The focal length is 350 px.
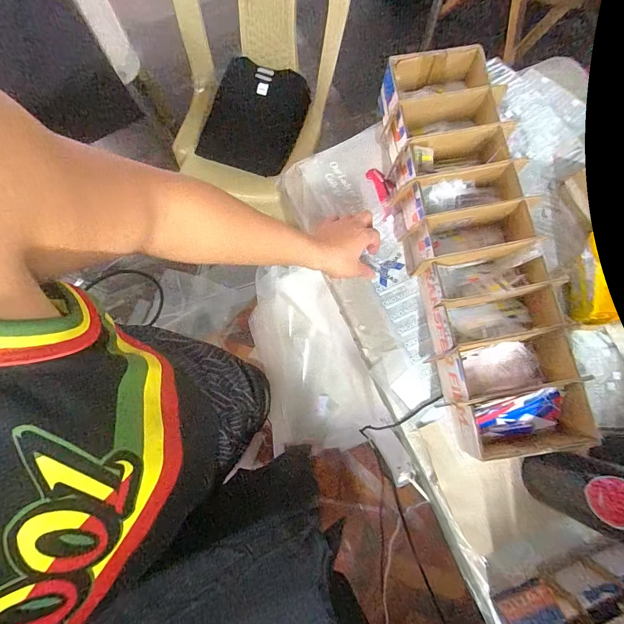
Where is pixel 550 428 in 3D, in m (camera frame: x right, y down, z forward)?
(0.336, 0.165, 0.496)

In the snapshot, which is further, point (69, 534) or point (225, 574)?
point (225, 574)

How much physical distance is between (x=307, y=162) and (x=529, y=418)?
20.57 inches

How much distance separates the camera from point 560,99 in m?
0.636

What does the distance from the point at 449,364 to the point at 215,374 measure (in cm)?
32.3

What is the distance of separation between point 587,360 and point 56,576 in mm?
663

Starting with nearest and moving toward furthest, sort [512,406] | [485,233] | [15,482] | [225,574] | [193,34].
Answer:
[15,482] < [225,574] < [512,406] < [485,233] < [193,34]

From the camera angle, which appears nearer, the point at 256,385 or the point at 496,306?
the point at 496,306

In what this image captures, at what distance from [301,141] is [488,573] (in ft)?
3.596

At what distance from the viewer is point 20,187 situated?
15.2 cm

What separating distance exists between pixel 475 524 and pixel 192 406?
415mm

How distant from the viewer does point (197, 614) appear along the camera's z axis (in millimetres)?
374

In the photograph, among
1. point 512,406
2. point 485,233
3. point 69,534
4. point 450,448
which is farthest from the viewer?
point 485,233

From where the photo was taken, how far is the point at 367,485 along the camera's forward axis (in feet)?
3.972

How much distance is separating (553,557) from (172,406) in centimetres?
54.4

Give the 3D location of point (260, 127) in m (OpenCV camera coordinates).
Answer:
(-0.160, -0.568, 1.085)

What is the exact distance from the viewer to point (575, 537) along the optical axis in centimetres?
48.7

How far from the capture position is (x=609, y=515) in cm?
35.3

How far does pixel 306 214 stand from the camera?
1.984ft

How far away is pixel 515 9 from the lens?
1.463m

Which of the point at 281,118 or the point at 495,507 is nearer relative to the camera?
the point at 495,507

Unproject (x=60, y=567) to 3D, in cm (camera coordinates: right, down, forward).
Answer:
(-13.0, 13.2, 18.1)

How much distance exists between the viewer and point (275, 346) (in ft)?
3.456
